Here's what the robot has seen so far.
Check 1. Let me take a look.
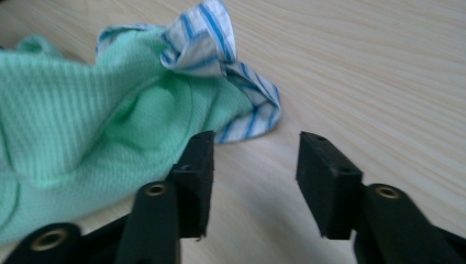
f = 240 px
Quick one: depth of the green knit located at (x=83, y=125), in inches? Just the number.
4.3
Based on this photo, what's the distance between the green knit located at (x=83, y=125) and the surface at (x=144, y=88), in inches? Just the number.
1.5
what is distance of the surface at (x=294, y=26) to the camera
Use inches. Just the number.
8.2
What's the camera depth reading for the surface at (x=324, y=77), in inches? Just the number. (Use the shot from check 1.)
7.0
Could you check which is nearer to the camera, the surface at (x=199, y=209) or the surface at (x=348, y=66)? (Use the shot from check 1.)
surface at (x=199, y=209)
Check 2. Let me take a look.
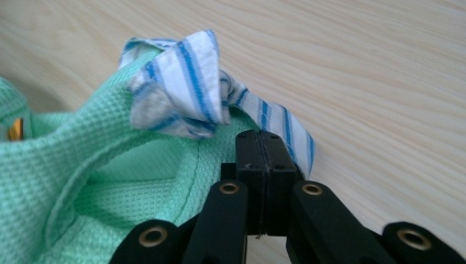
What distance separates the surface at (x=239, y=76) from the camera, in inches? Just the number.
6.8
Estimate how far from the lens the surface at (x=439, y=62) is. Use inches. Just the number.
6.9
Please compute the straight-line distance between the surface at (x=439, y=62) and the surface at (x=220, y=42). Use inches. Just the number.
6.5
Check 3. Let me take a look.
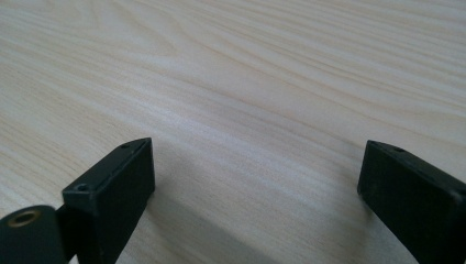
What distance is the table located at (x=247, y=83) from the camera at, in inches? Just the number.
5.0
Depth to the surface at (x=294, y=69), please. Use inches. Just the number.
5.2
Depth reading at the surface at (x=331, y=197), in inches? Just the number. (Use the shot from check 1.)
2.8
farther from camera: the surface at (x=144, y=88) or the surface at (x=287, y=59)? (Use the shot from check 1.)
surface at (x=287, y=59)
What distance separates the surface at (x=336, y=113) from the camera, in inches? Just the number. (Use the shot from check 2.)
6.1
